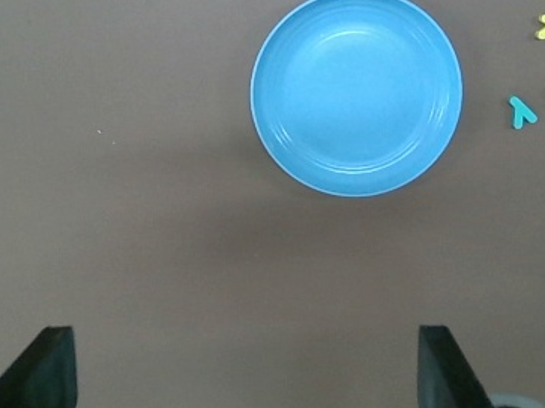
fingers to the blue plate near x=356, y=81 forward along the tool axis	40.3cm
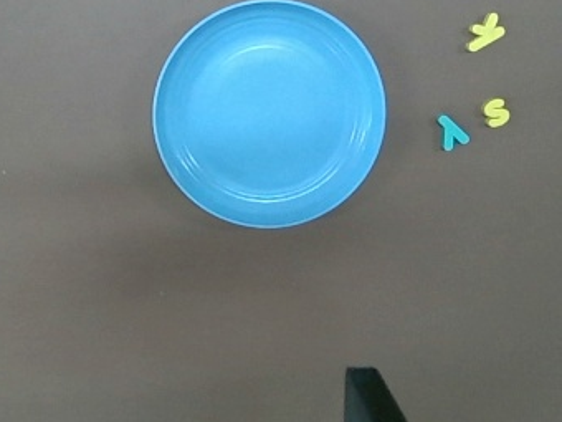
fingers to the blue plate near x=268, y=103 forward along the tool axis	40.3cm
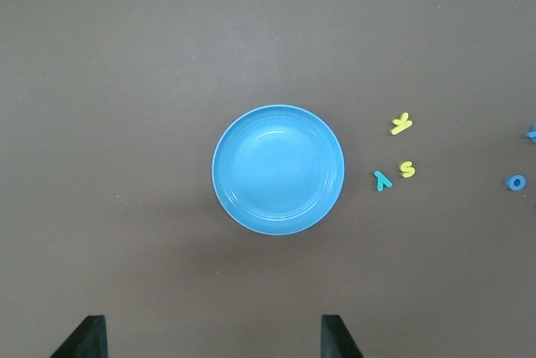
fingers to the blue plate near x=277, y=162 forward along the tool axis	40.3cm
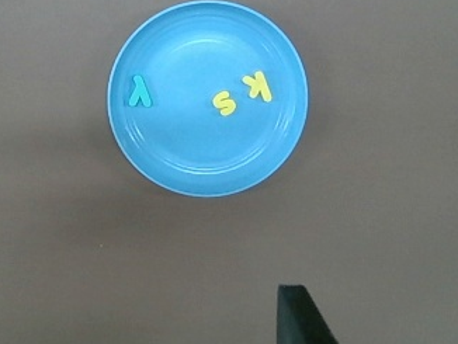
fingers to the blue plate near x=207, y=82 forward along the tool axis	39.4cm
